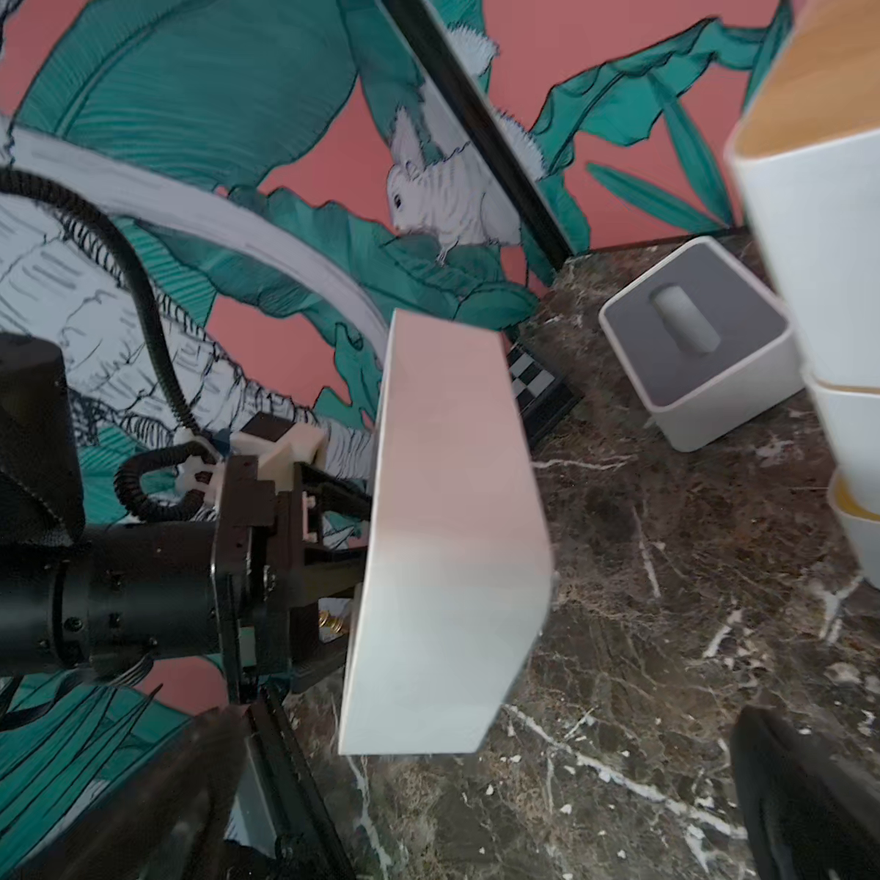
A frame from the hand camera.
Say the grey-lidded box seen at (x=696, y=325) is blown leftward. Does it drift toward the middle or the edge of the image? Answer: the middle
Which side edge, right or left, could the grey-lidded box seen at (x=696, y=325) reach with the shorter sideways trip? Answer: right
